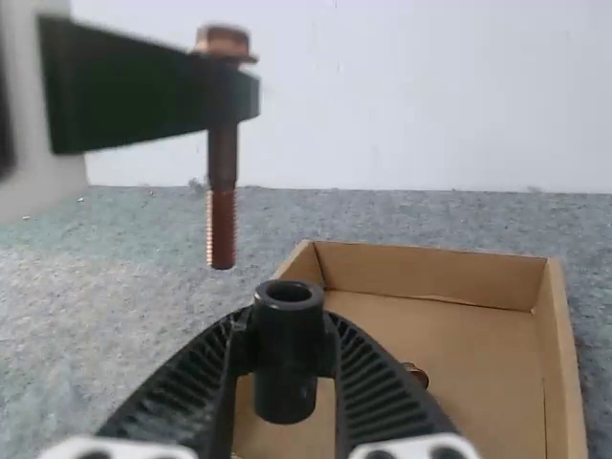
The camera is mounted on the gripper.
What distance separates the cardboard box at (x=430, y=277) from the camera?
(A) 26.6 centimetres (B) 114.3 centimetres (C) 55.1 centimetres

A

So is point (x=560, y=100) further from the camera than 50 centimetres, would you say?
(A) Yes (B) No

B

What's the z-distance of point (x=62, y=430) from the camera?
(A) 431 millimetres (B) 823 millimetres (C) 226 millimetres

C

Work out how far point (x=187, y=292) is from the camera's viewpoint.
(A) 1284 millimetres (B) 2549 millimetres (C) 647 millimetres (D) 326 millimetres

D

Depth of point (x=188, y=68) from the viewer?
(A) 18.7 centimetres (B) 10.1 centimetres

B

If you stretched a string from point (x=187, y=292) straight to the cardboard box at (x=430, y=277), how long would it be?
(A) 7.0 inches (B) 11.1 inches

A

